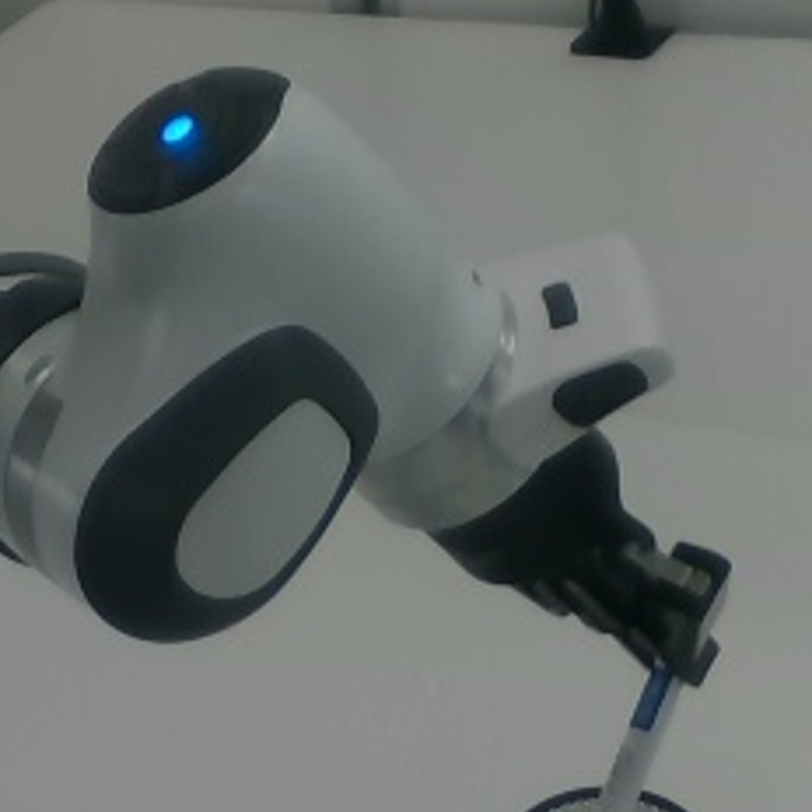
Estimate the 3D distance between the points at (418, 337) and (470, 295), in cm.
3.2
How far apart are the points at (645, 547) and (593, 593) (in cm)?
3.1
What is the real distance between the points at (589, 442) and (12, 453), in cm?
22.1
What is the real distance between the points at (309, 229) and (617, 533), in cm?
20.5
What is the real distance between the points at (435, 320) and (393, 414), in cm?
3.5
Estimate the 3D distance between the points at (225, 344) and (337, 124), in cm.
7.9
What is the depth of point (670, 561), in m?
0.799
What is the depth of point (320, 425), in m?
0.666
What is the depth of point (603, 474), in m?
0.784
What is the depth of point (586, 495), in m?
0.776
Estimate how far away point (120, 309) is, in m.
0.655
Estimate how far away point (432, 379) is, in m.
0.707
